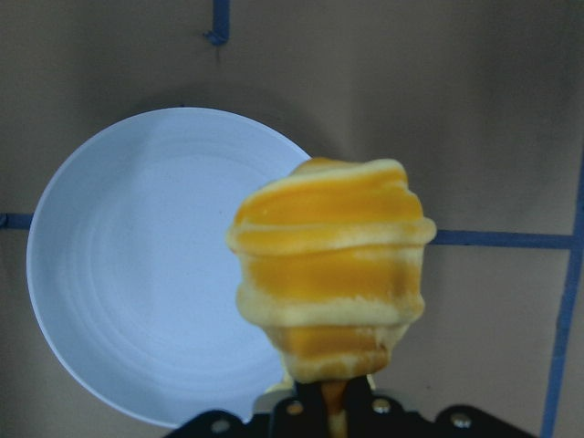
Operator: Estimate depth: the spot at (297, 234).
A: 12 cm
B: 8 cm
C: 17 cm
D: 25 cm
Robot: A
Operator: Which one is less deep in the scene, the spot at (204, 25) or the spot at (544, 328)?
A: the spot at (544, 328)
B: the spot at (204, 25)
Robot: B
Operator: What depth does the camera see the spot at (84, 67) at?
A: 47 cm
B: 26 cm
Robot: B
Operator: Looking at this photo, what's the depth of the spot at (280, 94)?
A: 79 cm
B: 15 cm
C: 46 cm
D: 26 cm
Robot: D
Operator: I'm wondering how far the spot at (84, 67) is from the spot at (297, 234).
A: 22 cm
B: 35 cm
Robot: A
